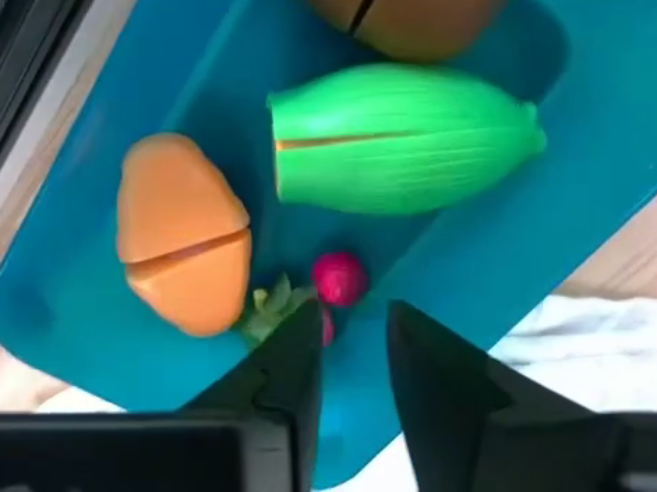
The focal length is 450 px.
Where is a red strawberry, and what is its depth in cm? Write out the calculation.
Position in the image: (339, 275)
Edges: (313, 282), (367, 276)
Apparent size = √((367 − 313)² + (282 − 276)²) = 54 px
Actual size ≈ 2.3 cm
Depth = focal length × actual size / apparent size = 450 × 2.3 / 54 = 19.2 cm
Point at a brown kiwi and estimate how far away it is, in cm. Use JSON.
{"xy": [402, 18], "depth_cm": 11.9}
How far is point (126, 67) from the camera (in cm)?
10.6
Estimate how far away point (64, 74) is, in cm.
16.1
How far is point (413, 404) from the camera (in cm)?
8.4
